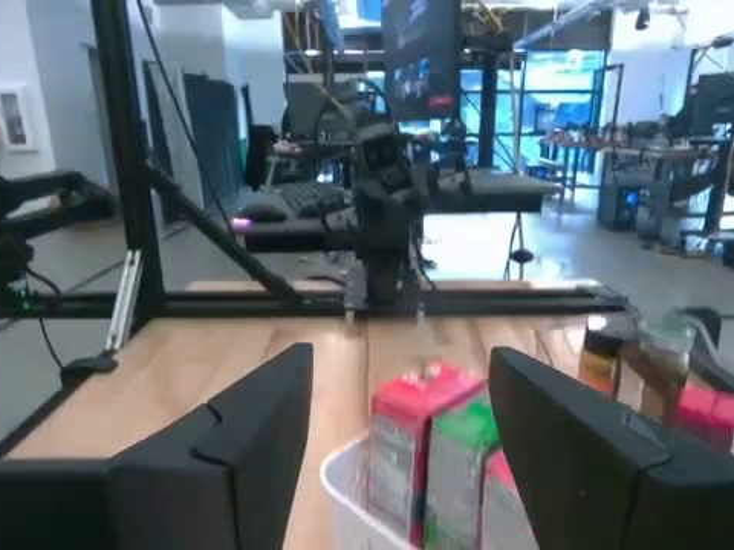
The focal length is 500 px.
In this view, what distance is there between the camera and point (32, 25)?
13.953 feet

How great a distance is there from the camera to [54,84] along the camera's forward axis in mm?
4476

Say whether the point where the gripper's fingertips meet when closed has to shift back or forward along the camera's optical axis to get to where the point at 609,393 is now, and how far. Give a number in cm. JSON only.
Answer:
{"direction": "forward", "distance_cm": 31.8}

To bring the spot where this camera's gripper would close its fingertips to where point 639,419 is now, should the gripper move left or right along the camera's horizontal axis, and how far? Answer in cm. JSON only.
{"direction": "right", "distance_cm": 2.9}

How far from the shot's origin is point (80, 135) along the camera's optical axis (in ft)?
15.75

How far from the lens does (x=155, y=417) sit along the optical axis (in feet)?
1.67

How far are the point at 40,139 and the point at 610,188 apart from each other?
17.525ft

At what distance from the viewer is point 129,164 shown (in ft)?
2.29

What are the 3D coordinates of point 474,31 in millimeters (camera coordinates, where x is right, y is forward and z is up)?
(284, 1304, 643)

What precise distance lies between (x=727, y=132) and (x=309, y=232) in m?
4.12

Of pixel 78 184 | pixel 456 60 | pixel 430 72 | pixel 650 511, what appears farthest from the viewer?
pixel 430 72

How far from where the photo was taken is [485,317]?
76.1 cm

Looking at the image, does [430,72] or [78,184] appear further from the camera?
[430,72]

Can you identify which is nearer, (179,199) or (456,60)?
(179,199)

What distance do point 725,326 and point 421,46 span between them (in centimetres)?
257.2

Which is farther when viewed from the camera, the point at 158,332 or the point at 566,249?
the point at 566,249

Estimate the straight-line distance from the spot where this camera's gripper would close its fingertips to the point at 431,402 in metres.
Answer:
0.20

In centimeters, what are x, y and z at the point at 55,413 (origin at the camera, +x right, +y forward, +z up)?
(-32.8, 51.6, -14.6)

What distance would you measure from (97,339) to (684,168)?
15.799 ft

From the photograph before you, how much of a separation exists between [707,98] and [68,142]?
5.57m

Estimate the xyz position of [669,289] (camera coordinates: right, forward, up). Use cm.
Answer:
(199.6, 326.0, -9.6)

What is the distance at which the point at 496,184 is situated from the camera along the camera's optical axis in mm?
1170

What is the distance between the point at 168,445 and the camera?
62 millimetres

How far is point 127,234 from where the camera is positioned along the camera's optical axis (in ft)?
2.38

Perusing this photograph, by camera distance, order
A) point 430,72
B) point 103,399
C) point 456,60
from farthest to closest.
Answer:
point 430,72 → point 456,60 → point 103,399

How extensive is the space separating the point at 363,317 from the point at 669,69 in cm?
528.8

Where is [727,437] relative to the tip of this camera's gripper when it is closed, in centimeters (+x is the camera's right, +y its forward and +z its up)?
(24.3, 23.6, -9.5)
